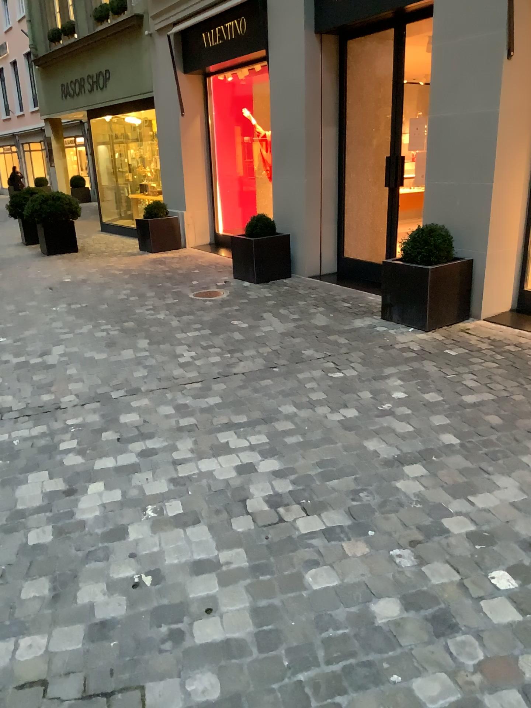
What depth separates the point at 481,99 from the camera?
4402 millimetres

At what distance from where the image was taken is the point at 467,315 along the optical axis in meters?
4.82

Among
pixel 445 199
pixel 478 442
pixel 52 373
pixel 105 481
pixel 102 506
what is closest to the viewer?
pixel 102 506

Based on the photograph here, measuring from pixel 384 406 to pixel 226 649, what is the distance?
1836 millimetres

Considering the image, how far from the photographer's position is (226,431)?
9.94ft

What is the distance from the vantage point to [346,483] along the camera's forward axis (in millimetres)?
2490

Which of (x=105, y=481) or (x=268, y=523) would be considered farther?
(x=105, y=481)

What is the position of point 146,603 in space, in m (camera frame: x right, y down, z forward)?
(-0.37, 0.81, 1.86)

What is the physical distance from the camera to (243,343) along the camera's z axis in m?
4.49

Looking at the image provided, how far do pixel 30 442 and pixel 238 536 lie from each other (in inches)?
55.7

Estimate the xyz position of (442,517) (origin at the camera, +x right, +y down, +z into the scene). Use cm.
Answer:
(67, 65, 222)

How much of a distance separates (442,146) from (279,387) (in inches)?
101

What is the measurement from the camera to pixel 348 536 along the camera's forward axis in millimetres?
2133

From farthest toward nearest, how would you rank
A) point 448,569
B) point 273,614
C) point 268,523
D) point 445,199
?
point 445,199
point 268,523
point 448,569
point 273,614

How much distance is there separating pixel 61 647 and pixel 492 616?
127 centimetres

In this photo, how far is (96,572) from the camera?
2.01m

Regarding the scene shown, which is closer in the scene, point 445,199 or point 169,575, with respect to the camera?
point 169,575

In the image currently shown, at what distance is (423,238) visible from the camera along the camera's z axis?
186 inches

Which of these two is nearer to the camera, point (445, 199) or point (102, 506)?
point (102, 506)

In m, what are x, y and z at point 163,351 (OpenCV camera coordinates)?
(-0.76, 0.04, 4.38)

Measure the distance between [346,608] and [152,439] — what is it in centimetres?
147

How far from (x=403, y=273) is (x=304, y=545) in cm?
305

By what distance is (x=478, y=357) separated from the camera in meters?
3.93
